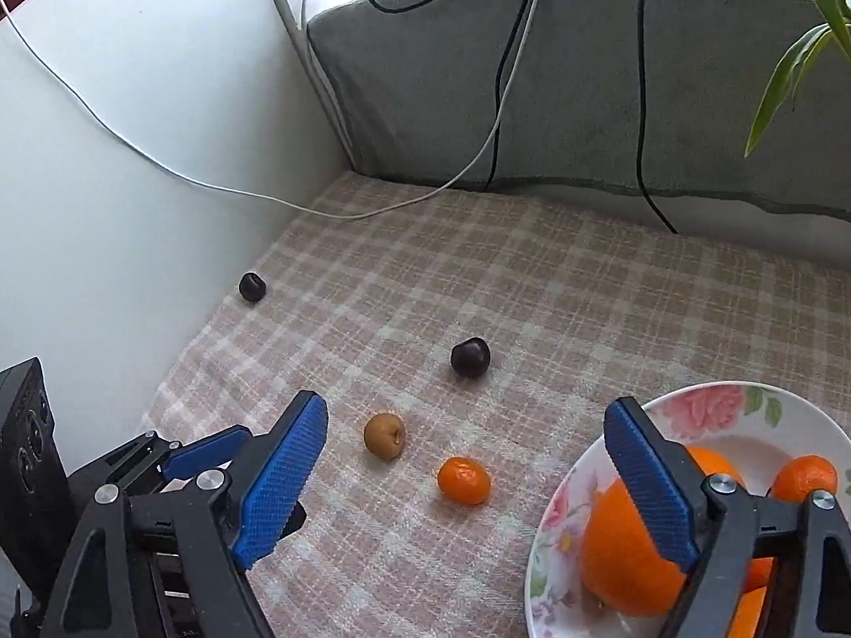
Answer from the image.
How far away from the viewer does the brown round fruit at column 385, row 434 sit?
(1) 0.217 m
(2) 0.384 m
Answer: (1)
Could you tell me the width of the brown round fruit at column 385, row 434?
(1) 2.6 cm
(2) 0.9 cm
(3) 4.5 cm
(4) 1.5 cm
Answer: (1)
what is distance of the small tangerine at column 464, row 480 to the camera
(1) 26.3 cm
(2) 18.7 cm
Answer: (2)
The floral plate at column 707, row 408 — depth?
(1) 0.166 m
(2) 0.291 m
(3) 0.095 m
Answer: (1)
